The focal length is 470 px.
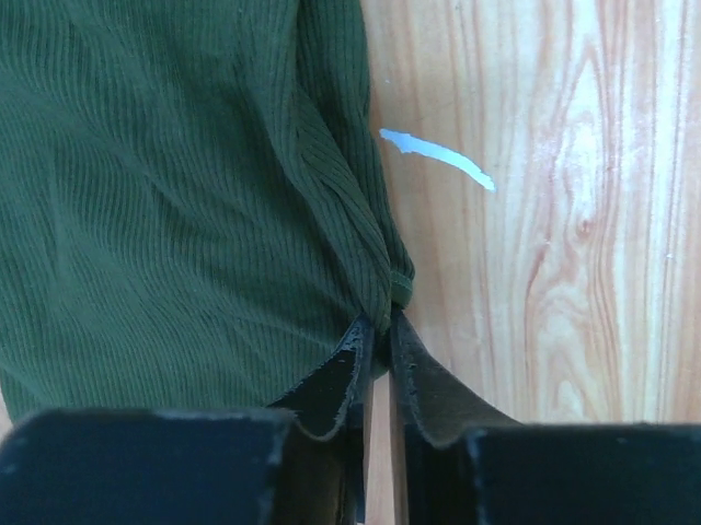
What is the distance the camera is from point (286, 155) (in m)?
0.127

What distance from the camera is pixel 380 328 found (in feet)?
0.456

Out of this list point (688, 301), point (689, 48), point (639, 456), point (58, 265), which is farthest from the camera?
point (58, 265)

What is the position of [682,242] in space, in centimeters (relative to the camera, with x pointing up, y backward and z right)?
(0.6, -12.1, 9.0)

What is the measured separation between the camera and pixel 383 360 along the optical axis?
13.9cm

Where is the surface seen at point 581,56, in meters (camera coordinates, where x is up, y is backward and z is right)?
(0.049, -0.108, 0.055)

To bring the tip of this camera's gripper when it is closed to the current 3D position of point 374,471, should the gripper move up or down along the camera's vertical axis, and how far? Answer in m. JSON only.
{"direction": "down", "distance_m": 0.063}

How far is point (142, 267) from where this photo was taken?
0.490 feet

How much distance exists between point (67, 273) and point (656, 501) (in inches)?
6.84

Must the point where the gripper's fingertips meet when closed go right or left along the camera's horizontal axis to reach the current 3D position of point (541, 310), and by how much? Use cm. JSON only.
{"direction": "right", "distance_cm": 4.7}

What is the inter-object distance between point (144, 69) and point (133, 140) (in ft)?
0.065

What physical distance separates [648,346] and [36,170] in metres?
0.193

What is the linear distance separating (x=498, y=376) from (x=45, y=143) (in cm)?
15.6

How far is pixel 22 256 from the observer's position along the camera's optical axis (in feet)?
0.541

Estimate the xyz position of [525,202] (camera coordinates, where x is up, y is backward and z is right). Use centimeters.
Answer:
(1.6, -12.6, 4.8)

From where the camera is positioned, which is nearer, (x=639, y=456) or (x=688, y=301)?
(x=639, y=456)

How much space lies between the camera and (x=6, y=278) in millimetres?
168

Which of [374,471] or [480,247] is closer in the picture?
[480,247]

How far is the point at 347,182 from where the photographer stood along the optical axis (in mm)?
128

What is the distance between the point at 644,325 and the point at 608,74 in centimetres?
7.3

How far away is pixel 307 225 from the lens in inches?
5.51

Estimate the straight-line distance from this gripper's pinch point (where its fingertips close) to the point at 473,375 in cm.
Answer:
3.6

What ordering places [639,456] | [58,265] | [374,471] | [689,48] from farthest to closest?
[374,471] → [58,265] → [689,48] → [639,456]

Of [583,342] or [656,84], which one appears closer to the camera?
[656,84]

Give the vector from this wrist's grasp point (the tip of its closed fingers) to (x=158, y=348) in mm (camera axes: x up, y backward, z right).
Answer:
(-11, -19, -76)

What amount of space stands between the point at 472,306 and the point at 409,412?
74 mm

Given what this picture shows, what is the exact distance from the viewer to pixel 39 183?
5.96 inches
